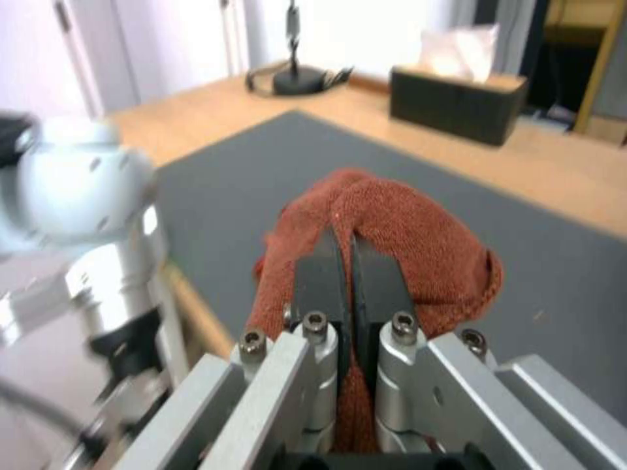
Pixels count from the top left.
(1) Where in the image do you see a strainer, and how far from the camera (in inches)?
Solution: strainer not found
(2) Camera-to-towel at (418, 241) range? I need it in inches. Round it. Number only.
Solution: 5
